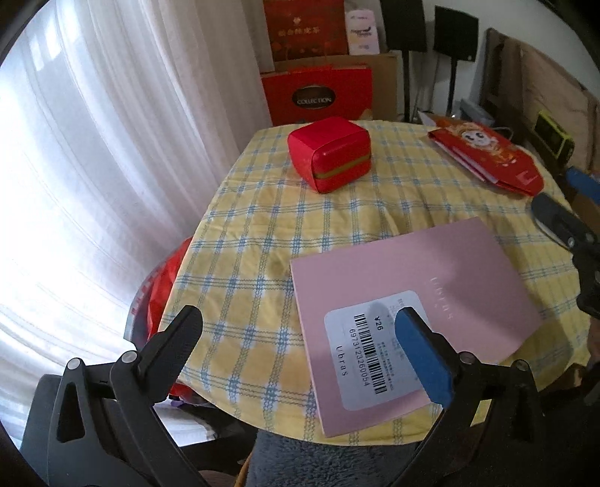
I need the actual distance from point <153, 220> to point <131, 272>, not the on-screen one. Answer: Approximately 117 millimeters.
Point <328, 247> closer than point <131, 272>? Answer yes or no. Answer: Yes.
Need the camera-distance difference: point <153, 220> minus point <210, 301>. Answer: Approximately 187 millimeters.
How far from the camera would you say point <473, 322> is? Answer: Approximately 107 millimeters.
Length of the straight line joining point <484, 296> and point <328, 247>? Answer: Approximately 143 millimeters.
